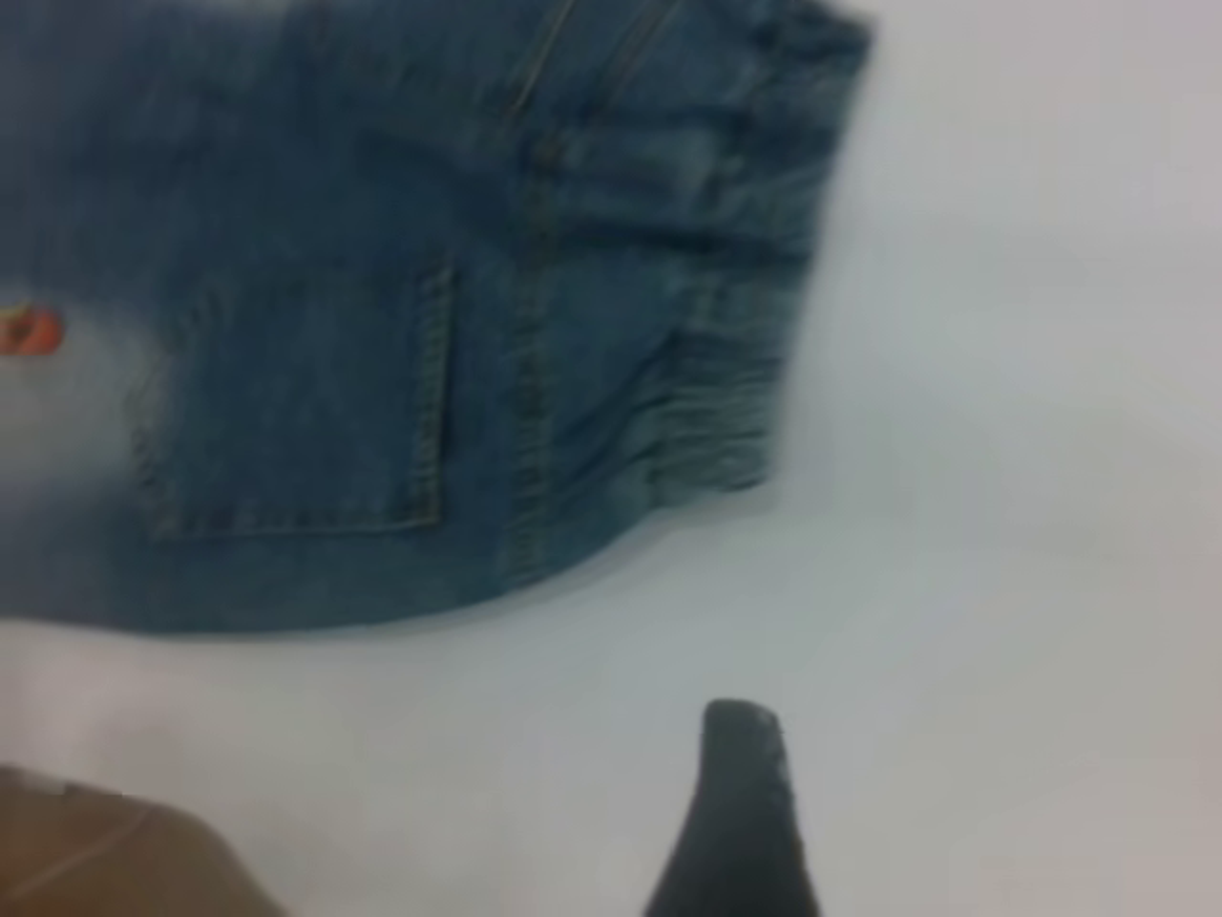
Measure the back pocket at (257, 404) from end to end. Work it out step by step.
Actual span ≈ 13.1 cm
Endpoints: (130, 410), (445, 396)
Apparent span = √((445 - 130)² + (410 - 396)²) = 315 px
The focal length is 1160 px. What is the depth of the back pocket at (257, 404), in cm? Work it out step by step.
Depth = focal length · actual span / apparent span = 1160 · 13.1 / 315 = 48.2 cm
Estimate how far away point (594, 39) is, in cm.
48.8
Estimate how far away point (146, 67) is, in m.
0.536
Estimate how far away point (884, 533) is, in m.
0.396
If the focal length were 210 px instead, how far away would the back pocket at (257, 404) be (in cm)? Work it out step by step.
Depth = focal length · actual span / apparent span = 210 · 13.1 / 315 = 8.7 cm
